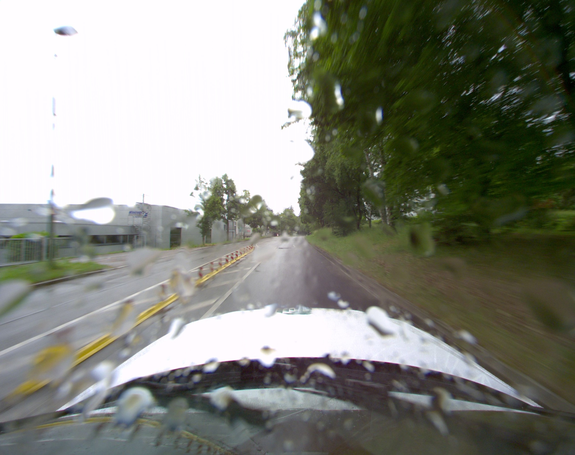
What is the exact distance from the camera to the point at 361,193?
2465 cm

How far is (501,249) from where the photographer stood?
256 inches

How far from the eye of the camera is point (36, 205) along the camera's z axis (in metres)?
26.6

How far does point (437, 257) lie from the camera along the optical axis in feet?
22.3

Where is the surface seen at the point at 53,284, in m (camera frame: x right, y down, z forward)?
(-7.15, 1.73, 6.47)

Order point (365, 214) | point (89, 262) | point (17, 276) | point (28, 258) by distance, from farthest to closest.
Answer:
point (365, 214) → point (28, 258) → point (89, 262) → point (17, 276)

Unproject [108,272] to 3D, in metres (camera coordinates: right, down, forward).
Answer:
(-7.20, 1.78, 8.48)

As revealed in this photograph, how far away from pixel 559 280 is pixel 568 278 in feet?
1.12

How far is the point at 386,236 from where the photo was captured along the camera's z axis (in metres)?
13.1

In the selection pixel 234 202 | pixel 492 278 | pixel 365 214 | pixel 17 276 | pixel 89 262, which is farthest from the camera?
pixel 234 202

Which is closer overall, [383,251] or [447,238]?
[447,238]

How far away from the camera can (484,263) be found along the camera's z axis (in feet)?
17.0

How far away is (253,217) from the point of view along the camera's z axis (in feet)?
163

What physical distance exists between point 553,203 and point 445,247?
147 ft

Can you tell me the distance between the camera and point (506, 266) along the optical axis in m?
4.84

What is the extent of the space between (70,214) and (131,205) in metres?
7.62

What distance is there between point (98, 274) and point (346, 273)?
29.9ft

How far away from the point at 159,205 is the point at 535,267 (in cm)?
3104

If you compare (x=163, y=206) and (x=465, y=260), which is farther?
(x=163, y=206)

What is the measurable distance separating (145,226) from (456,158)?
30722mm

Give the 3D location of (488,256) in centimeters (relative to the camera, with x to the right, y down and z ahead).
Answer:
(531, 80, 581)

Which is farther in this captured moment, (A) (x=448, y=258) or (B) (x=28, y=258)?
(B) (x=28, y=258)

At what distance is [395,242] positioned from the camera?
11534mm
